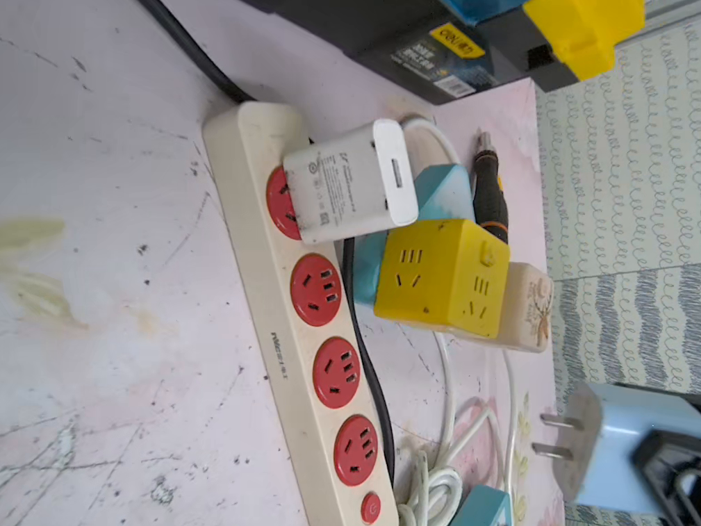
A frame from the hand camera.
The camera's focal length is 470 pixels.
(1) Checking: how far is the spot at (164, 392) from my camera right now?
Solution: 220 millimeters
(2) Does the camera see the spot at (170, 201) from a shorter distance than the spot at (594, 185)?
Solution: yes
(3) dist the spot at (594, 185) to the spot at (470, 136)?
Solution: 321 millimeters
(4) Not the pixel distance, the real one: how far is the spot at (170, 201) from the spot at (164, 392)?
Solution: 83 millimeters
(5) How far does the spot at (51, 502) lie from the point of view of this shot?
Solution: 183 millimeters
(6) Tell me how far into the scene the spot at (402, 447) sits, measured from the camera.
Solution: 345 millimeters
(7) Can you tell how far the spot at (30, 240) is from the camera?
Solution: 191 millimeters
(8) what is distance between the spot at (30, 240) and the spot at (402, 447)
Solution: 260 millimeters
